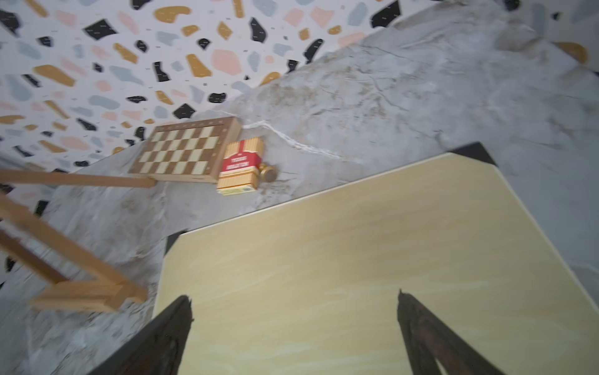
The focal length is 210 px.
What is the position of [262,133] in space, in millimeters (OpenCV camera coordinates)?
(-61, -91, 393)

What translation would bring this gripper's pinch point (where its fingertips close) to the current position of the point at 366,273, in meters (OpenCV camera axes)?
(0.076, 0.037, 0.129)

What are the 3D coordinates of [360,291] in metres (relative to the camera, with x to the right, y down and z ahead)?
(0.069, 0.103, 0.220)

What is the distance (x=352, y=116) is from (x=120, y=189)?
20.97 inches

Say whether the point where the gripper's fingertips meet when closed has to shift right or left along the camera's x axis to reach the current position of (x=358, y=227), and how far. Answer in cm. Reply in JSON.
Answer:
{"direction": "right", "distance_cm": 7.5}

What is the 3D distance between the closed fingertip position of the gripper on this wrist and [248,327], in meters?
0.19

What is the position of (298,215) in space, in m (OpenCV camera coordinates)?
(0.005, 0.038, 0.287)

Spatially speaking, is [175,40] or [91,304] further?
[175,40]

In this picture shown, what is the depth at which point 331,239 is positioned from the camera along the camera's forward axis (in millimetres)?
255

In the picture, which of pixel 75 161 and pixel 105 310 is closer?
pixel 105 310

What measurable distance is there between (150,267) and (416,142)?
0.44 meters

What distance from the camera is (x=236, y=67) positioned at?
0.47 meters

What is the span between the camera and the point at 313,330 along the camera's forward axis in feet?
0.72

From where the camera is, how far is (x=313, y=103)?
1.242ft

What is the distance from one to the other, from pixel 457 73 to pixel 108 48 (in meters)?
0.62

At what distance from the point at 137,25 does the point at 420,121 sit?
51.4 centimetres

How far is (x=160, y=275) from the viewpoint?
1.079 ft

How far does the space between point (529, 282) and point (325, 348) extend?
7.34 inches

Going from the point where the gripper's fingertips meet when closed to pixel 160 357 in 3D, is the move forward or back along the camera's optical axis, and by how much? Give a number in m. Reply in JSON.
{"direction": "back", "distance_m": 0.019}

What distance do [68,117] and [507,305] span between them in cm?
85.4

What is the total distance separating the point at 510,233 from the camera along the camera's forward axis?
0.20 m

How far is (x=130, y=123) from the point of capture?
553 millimetres

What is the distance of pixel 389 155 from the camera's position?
0.28 meters

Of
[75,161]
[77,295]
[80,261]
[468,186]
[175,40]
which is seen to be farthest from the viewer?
[75,161]

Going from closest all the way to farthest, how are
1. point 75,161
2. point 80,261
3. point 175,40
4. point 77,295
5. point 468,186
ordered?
point 468,186, point 80,261, point 77,295, point 175,40, point 75,161

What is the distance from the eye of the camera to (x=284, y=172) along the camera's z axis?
0.33 meters

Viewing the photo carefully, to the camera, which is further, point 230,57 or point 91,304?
point 230,57
